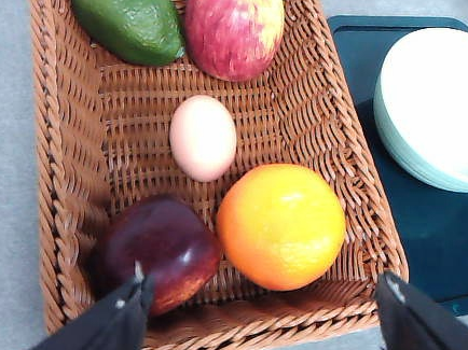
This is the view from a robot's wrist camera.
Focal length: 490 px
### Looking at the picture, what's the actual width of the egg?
about 4.2 centimeters

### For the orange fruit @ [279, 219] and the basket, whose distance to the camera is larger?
the basket

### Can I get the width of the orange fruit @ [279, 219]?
about 7.3 centimeters

